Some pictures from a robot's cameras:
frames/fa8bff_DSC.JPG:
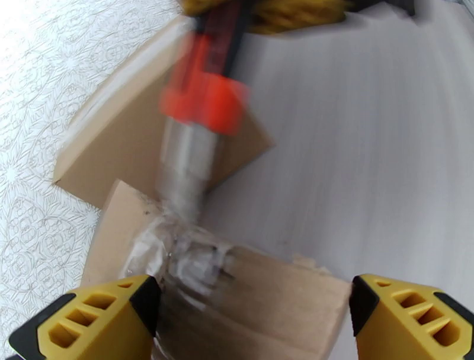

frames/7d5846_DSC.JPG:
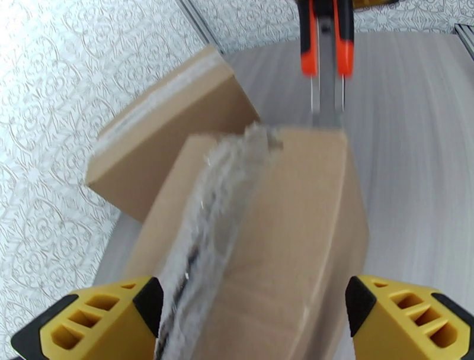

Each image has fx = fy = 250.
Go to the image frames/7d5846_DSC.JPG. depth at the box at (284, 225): 12.1 centimeters.
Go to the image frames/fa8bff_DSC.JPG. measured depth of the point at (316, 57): 34.6 centimeters.
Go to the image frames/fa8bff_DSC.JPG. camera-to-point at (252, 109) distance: 34.9 centimeters.
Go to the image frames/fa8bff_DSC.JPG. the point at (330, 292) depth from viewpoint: 7.4 centimeters.
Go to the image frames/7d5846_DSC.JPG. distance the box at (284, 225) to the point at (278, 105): 34.5 centimeters.
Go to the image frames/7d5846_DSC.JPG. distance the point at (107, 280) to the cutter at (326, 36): 50.4 centimeters.
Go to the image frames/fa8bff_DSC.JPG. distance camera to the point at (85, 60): 38.4 centimeters.
